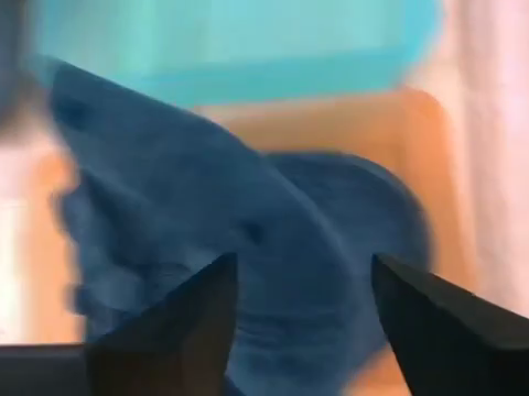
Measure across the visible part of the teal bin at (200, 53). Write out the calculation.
Real span: about 32.4 cm
Edges: (35, 53), (424, 53)
Span in the image = 424 - 35 = 389 px
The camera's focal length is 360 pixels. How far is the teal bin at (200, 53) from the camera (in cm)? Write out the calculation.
Depth = focal length * real span / span in the image = 360 * 32.4 / 389 = 30.0 cm
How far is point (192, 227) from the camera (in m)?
0.158
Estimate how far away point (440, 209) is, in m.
0.238
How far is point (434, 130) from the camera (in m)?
0.244
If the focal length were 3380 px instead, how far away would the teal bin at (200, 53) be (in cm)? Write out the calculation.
Depth = focal length * real span / span in the image = 3380 * 32.4 / 389 = 281.5 cm
